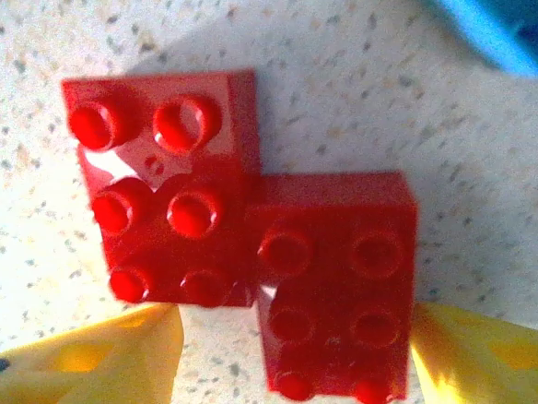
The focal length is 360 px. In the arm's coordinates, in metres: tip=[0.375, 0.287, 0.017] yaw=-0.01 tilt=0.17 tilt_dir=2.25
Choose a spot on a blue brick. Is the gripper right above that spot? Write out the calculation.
Blue brick: at (492, 8)
Spot straight below the gripper: (296, 320)
Error right in the picture ≈ 0.029 m
Error up in the picture ≈ 0.069 m
Picture right, in the arm's axes = (cos(yaw), sin(yaw)) = (cos(-0.01), sin(-0.01)) = (1.000, -0.010)
Picture up, in the arm's axes = (-sin(yaw), cos(yaw)) = (0.010, 1.000)
Move = error right × picture right + error up × picture up = 0.029 × (1.000, -0.010) + 0.069 × (0.010, 1.000) = (0.030, 0.069) m
New position = tip + move = (0.375, 0.287) + (0.030, 0.069) = (0.405, 0.356) m
Length of the move = √(0.030² + 0.069²) = 0.075 m
Lined up (within 0.02 m)? 0.075 ≥ 0.02, so no
